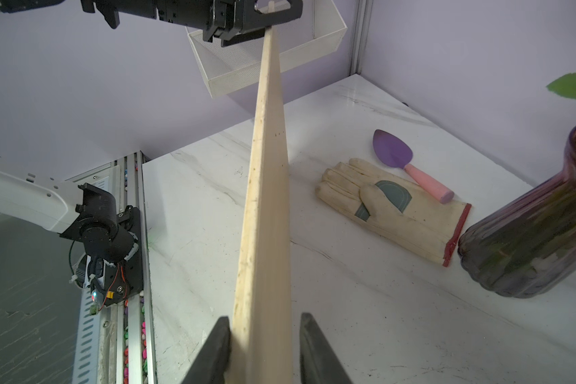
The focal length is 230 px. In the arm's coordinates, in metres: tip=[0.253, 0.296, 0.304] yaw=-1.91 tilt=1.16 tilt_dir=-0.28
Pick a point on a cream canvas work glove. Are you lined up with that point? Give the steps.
Cream canvas work glove: pixel (379, 200)
Where the gripper would land, going straight down: (263, 327)
Error right in the image: about 0.186 m
Error up in the image: about 0.251 m
Image right, in the arm's axes = (cos(yaw), sin(yaw)) = (cos(-1.91), sin(-1.91)) = (-0.333, -0.943)
Image up, in the arm's axes = (-sin(yaw), cos(yaw)) = (0.943, -0.333)
Move = error right * image right + error up * image up = 0.186 * (-0.333, -0.943) + 0.251 * (0.943, -0.333) = (0.175, -0.259) m
Target = tip + move = (0.253, 0.296) + (0.175, -0.259) = (0.428, 0.037) m
Length of the move = sqrt(0.175^2 + (-0.259)^2) = 0.313 m
Lined up (within 0.02 m)? 0.313 >= 0.02, so no
